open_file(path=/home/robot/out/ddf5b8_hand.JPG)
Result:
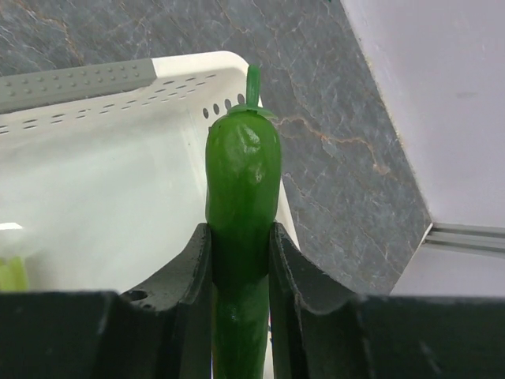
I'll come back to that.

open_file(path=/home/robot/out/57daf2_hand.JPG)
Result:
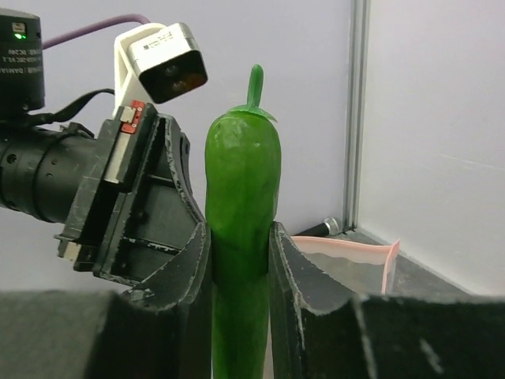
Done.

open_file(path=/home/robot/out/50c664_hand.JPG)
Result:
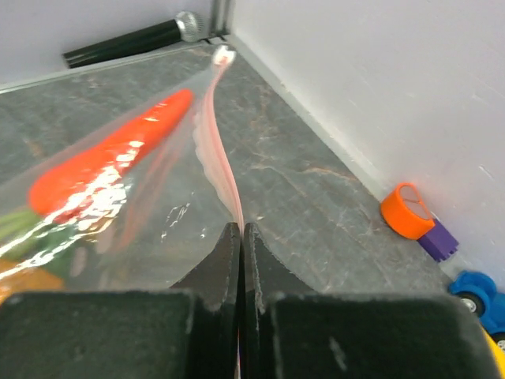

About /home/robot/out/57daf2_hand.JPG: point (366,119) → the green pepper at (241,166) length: 77.4 cm
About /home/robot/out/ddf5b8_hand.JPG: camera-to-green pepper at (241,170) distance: 12.1 cm
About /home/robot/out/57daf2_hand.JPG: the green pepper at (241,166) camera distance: 12.1 cm
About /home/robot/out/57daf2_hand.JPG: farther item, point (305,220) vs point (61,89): point (305,220)
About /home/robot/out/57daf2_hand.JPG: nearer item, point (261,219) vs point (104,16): point (261,219)
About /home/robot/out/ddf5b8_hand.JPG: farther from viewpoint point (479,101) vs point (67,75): point (479,101)
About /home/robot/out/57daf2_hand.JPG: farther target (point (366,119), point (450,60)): point (366,119)
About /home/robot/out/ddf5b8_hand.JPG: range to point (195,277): 8.7 cm
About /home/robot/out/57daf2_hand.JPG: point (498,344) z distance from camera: 3.1 cm
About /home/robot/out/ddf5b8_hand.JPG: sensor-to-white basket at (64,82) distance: 15.7 cm
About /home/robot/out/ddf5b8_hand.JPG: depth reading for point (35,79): 15.0 cm
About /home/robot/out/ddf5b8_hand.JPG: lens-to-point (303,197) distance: 35.8 cm
